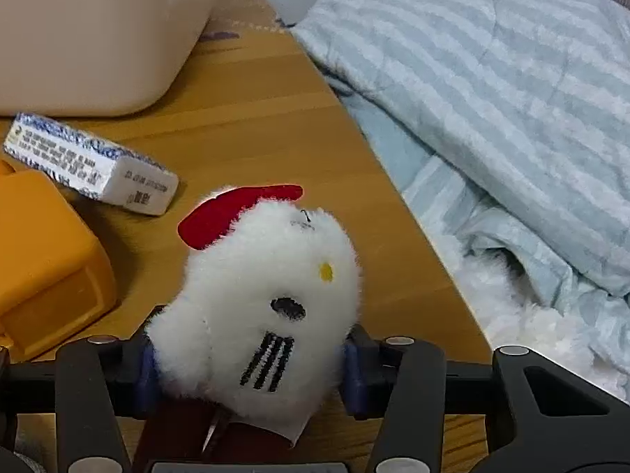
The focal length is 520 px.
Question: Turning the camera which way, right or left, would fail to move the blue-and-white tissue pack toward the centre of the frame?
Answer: right

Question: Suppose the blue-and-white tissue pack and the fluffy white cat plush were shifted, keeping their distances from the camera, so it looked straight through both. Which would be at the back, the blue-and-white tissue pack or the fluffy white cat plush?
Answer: the blue-and-white tissue pack

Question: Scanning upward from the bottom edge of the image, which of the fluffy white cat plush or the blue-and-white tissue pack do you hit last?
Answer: the blue-and-white tissue pack

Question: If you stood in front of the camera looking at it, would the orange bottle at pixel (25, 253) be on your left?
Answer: no

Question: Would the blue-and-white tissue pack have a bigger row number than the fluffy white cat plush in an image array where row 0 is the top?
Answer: no

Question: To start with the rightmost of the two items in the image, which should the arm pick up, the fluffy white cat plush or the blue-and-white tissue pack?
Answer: the fluffy white cat plush

